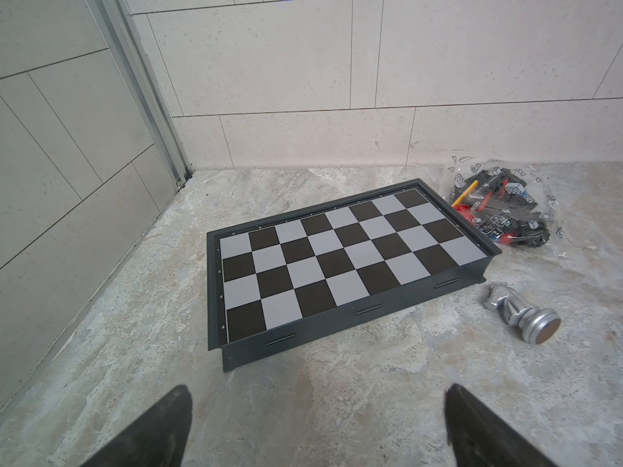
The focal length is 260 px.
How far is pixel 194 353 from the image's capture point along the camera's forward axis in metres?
0.22

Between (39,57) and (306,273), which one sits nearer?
(306,273)

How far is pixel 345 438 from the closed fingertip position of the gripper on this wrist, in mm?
107

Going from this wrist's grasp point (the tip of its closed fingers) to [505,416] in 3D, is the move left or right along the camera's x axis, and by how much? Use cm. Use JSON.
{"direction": "right", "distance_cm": 13.1}

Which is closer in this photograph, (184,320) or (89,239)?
(184,320)

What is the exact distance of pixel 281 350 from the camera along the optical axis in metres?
0.21

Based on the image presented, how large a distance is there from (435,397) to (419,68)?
0.38m

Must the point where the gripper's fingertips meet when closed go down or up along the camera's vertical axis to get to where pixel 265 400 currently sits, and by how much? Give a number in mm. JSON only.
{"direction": "down", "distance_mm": 60}

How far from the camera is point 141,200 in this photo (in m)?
0.42

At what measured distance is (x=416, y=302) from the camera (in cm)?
23.1

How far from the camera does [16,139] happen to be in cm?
27.3

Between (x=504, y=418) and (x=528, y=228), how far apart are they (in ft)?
0.58

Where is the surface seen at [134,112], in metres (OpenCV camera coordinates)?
(-0.268, -0.171, 0.412)

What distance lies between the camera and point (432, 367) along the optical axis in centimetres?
19.4

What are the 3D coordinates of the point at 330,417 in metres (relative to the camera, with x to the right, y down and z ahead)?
(0.014, 0.121, 0.176)

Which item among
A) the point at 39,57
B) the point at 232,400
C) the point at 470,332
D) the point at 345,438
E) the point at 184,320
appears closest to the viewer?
the point at 345,438

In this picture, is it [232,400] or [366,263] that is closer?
[232,400]

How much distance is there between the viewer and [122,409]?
0.19 metres

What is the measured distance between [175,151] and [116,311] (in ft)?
0.98

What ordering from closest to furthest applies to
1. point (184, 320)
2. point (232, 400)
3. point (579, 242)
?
point (232, 400) < point (184, 320) < point (579, 242)

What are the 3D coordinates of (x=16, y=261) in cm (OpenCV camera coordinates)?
(-29.5, 2.6, 26.5)

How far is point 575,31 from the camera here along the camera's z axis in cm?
33.0

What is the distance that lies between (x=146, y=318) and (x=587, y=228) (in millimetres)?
477

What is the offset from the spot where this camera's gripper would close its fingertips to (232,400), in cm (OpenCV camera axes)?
(-6.0, 6.1, 9.9)

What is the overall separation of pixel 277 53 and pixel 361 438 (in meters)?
0.43

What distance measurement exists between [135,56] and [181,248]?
0.28 m

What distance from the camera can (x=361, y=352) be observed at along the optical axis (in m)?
0.21
